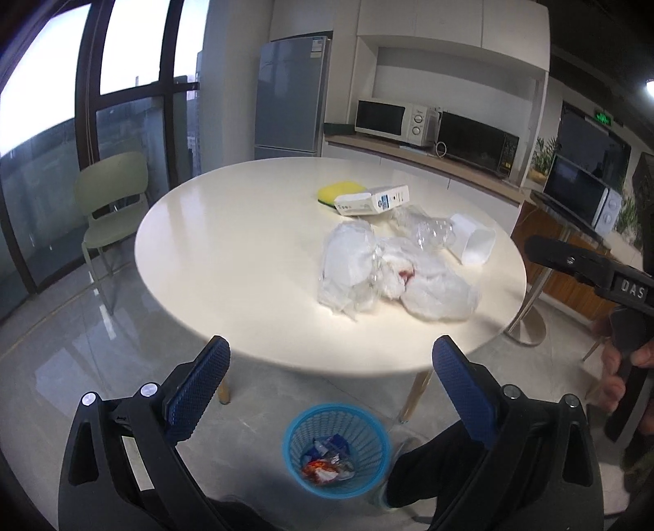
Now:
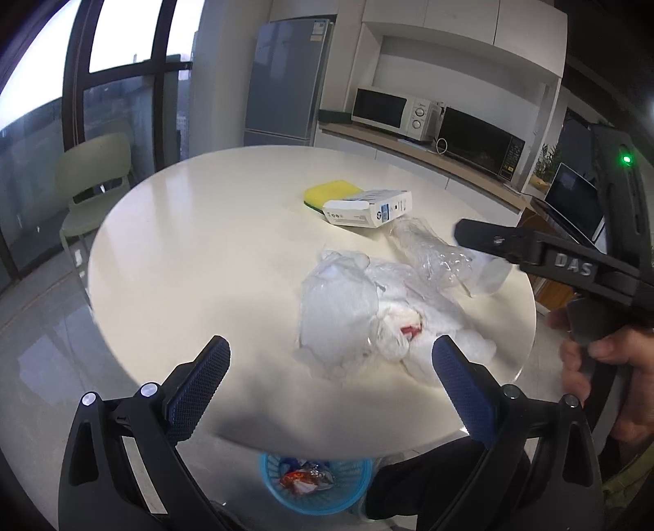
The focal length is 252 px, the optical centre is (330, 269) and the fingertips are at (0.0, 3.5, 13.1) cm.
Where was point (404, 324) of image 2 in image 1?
[400, 269]
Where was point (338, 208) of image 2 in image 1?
[346, 200]
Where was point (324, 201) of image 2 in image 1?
[335, 197]
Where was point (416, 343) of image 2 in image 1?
[411, 283]
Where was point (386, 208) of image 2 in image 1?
[385, 198]
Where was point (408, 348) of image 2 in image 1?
[405, 288]
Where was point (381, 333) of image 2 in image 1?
[381, 275]
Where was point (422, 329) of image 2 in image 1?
[414, 274]
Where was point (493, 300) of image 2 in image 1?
[485, 272]
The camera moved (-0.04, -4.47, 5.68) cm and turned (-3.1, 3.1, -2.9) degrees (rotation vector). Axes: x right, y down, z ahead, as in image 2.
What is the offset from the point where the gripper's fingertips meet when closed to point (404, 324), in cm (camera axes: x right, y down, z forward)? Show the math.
Same point in image 1: (400, 269)
Lens distortion: small
With the camera's turn undone = (400, 269) rotated by (3.1, -3.1, 2.9) degrees = (386, 259)
Shift in y = 259 − 324 = -65 px
Pixels from centre = 259 − 269 = -10 px
Depth = (focal length × move down − pixels from centre × move ahead) ÷ shift = (252 × (-4.47) − (-10) × 5.68) ÷ (-65) = (-1126.44 − (-56.8)) ÷ (-65) = -1069.64 ÷ (-65) = 16.5 cm
Right of the camera ≈ 5.1 cm
Down from the camera ≈ 3.8 cm
From the fingertips = (right, down, depth) − fingertips = (5.1, 3.8, 16.5) − (0.0, 3.5, 13.1) = (5.1, 0.3, 3.4) cm
Is that point where the fingertips would close? no
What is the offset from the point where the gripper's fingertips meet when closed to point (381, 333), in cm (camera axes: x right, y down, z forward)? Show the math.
Same point in image 1: (381, 275)
Lens distortion: small
With the camera's turn undone = (381, 275) rotated by (3.1, -3.1, 2.9) degrees = (367, 264)
Shift in y = 264 − 333 = -69 px
Pixels from centre = 264 − 269 = -5 px
Depth = (focal length × move down − pixels from centre × move ahead) ÷ shift = (252 × (-4.47) − (-5) × 5.68) ÷ (-69) = (-1126.44 − (-28.4)) ÷ (-69) = -1098.04 ÷ (-69) = 15.9 cm
Right of the camera ≈ 3.4 cm
Down from the camera ≈ 4.2 cm
From the fingertips = (right, down, depth) − fingertips = (3.4, 4.2, 15.9) − (0.0, 3.5, 13.1) = (3.4, 0.7, 2.8) cm
Is that point where the fingertips would close? no
